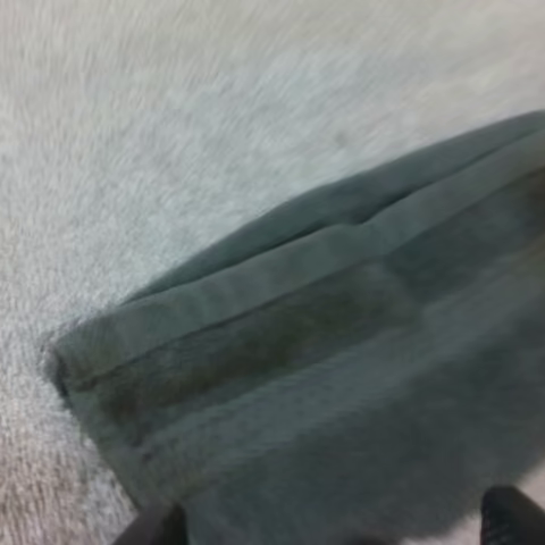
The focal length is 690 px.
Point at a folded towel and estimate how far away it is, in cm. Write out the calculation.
Position in the image: (383, 374)
Edge pixels: (283, 204), (468, 511)
Apparent size = √((468 − 283)² + (511 − 204)²) = 358 px
True size ≈ 13.0 cm
Depth = focal length × true size ÷ apparent size = 690 × 13.0 ÷ 358 = 25.1 cm
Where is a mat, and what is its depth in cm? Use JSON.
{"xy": [98, 136], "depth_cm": 24.6}
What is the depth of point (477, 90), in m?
0.34
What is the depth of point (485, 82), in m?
0.34
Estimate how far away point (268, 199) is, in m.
0.27
